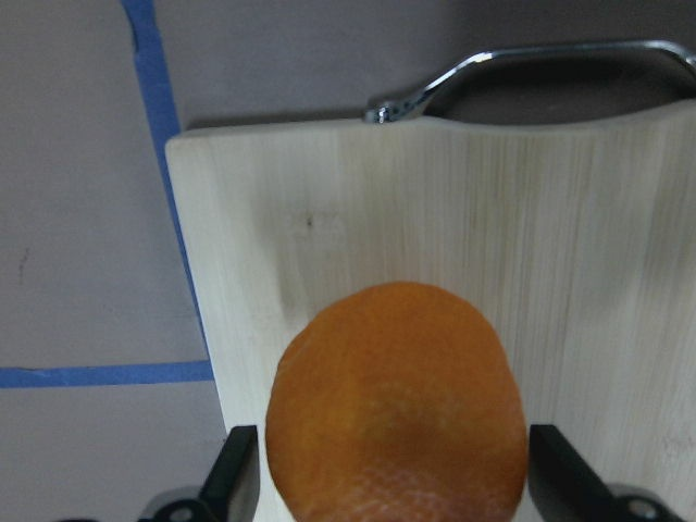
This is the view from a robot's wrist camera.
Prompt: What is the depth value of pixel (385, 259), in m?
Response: 0.168 meters.

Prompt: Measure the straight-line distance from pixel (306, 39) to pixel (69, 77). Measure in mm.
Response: 79 millimeters.

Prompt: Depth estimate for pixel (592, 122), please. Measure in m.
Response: 0.152 meters.

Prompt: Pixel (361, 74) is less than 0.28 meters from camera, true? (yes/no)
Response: Yes.

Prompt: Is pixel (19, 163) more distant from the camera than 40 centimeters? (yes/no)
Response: No.

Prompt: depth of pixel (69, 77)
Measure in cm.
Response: 16.3 centimeters.

